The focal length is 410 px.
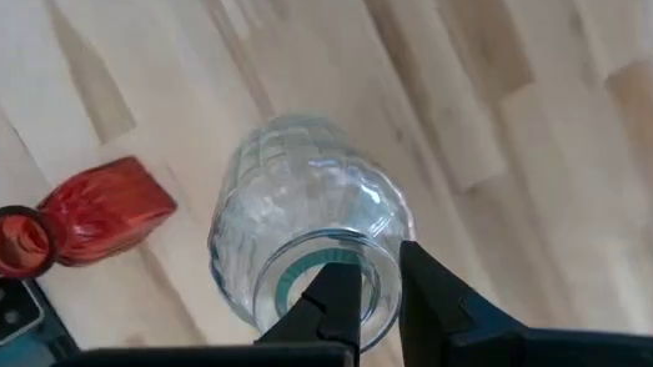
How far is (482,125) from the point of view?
289 mm

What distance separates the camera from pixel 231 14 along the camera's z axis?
11.14 inches

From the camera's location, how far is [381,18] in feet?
0.920

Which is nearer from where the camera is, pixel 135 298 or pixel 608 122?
pixel 608 122

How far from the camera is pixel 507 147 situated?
0.291 m

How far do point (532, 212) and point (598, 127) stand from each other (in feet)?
0.250

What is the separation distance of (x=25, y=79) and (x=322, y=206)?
0.963 ft

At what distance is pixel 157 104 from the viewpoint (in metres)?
0.293

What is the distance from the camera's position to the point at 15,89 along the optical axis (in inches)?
11.57

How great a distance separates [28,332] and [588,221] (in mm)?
420

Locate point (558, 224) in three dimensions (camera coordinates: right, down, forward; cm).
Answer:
(17.4, 3.0, 29.7)

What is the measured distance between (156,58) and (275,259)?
24.1cm

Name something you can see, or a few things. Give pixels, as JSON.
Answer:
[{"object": "clear vase", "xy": [302, 205]}]

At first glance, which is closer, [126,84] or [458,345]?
[458,345]

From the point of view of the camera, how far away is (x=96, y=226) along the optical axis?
0.234m

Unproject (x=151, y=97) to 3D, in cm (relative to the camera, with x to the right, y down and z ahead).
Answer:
(-12.5, -6.1, 29.3)

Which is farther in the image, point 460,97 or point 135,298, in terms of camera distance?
point 135,298

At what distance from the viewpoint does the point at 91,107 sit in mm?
295
